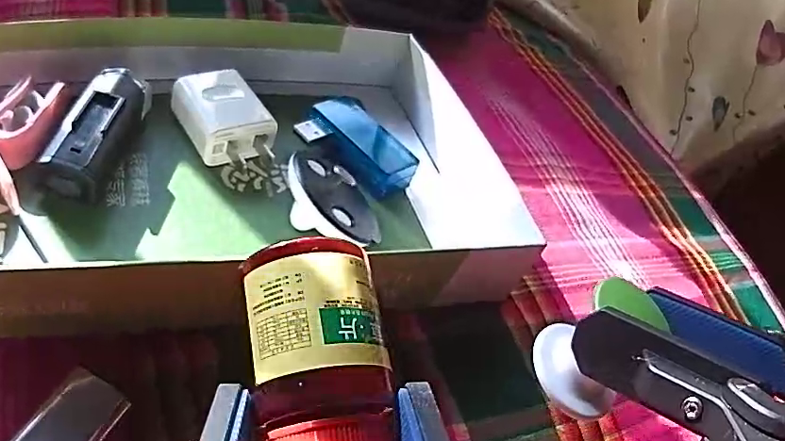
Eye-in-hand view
Which one is physically more compact, the yellow-green label or the white adapter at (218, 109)? Answer: the yellow-green label
answer left or right: which way must the white adapter move to be horizontally centred in the image? Answer: right
The red bottle stays put while the white adapter is moved to it. Is that move closer to the camera or farther from the camera? Answer: closer
